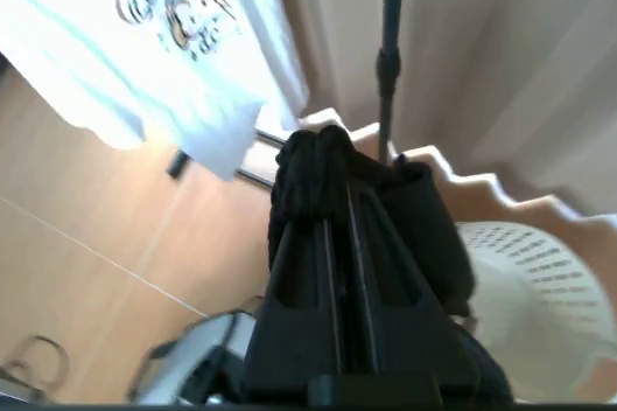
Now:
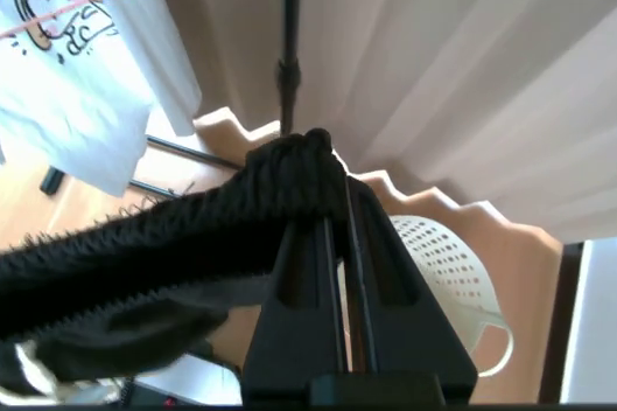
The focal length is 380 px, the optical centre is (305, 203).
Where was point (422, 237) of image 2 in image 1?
[527, 250]
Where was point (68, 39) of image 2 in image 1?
[200, 38]
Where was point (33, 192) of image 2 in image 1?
[162, 173]
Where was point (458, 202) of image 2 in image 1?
[580, 213]
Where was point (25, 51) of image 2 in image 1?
[168, 49]
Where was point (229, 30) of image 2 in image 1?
[338, 28]
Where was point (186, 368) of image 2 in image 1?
hidden
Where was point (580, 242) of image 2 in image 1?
out of view
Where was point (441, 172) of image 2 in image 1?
[556, 179]
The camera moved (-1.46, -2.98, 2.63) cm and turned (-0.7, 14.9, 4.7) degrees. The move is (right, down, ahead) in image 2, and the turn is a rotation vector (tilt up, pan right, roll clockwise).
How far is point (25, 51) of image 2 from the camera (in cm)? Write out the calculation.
Same point in image 1: (168, 49)
Lens distortion: too large to triangulate
Estimated depth ≈ 54.5 cm
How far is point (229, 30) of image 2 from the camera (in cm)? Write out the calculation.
Same point in image 1: (338, 28)
Lens distortion: small
With the camera's turn undone = (338, 28) rotated by (0.7, -14.9, -4.7) degrees = (223, 21)
Shift in y = 21 − 30 = -9 px, too small to triangulate
Estimated depth ≈ 78.9 cm
